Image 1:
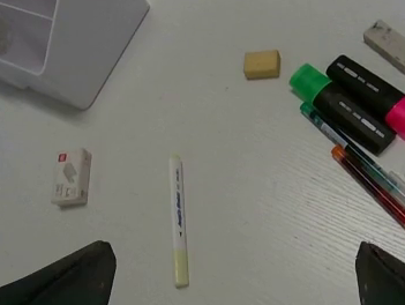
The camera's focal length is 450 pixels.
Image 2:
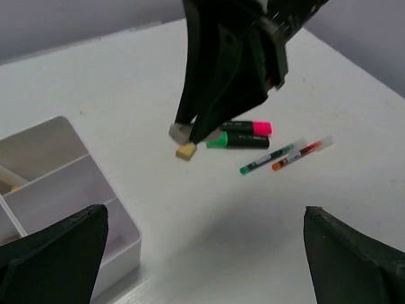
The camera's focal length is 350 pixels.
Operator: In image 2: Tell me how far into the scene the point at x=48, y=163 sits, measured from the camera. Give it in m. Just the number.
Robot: 0.409
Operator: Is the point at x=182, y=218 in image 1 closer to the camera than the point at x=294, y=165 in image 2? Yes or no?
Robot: yes
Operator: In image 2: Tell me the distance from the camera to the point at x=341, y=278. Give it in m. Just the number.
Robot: 0.100
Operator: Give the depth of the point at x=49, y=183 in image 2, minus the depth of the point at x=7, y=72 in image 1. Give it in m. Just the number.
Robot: -0.148
